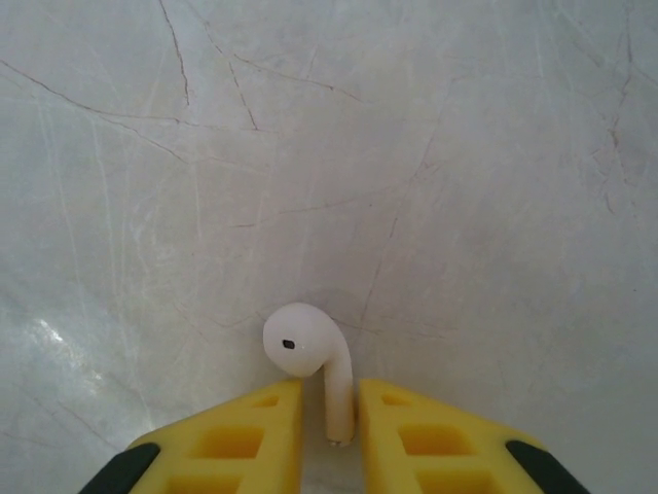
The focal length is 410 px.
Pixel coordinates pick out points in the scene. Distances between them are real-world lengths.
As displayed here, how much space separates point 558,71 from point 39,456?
0.488ft

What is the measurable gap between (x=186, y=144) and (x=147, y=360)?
51 mm

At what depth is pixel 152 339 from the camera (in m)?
0.093

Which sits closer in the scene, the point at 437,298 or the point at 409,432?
the point at 409,432

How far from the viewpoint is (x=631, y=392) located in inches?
3.55

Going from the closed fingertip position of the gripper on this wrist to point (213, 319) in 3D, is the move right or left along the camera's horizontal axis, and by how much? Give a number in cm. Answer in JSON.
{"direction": "left", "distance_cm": 2.7}

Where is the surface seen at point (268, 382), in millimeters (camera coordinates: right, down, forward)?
(-13, 31, 93)

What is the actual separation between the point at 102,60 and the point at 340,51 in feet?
0.178

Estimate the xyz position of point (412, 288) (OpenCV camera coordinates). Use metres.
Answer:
(0.020, 0.009, 0.091)

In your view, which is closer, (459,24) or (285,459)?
(285,459)

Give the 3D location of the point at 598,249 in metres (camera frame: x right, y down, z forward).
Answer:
(0.061, 0.000, 0.089)

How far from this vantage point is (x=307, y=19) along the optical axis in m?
0.089

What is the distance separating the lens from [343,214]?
0.091 m

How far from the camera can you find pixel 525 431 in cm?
9.1

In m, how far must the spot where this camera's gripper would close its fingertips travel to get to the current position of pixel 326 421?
0.004

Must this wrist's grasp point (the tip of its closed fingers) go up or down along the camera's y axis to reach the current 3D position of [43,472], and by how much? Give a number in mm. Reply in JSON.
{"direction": "down", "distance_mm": 18}

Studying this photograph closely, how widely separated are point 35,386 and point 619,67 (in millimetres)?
152

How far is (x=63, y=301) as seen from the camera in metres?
0.094

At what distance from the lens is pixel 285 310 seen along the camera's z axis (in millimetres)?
88

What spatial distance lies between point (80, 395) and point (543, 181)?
117 mm

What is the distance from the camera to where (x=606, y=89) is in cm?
8.8

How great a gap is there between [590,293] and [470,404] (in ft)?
0.121

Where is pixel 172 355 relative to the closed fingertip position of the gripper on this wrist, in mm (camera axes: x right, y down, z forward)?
(-37, -10, 1)

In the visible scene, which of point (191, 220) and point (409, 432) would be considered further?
point (191, 220)

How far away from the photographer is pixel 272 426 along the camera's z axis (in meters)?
0.069
